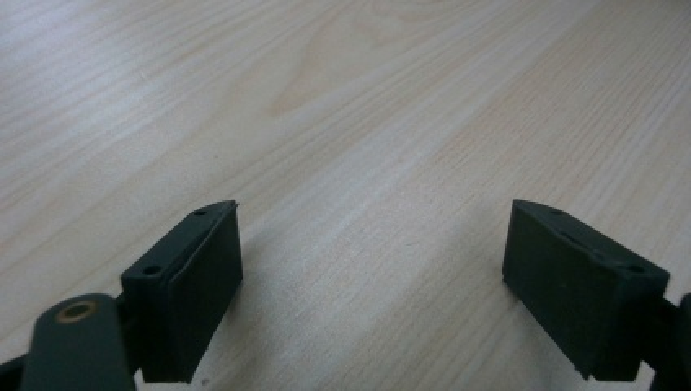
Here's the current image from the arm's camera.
(1) Depth-wise, point column 33, row 263 or point column 282, row 74: which comes first?
Solution: Point column 33, row 263
(2) Distance of point column 184, row 106 from the lens in millimeters?
Solution: 136 millimeters
(3) Is it point column 294, row 232 or point column 365, row 93 that's closer to the camera?
Solution: Point column 294, row 232
(4) What is the Euclidean distance between point column 184, row 106 and point column 33, row 263 in millimeters?
Solution: 70 millimeters
(5) What is the depth value of point column 426, row 313 in millimeters?
Solution: 99 millimeters
(6) What's the 3D distance point column 416, row 300 to point column 282, row 74 in millimeters?
Solution: 102 millimeters
(7) Tell me the distance between point column 294, row 232 and point column 365, row 93. In millimeters, please.
Solution: 64 millimeters
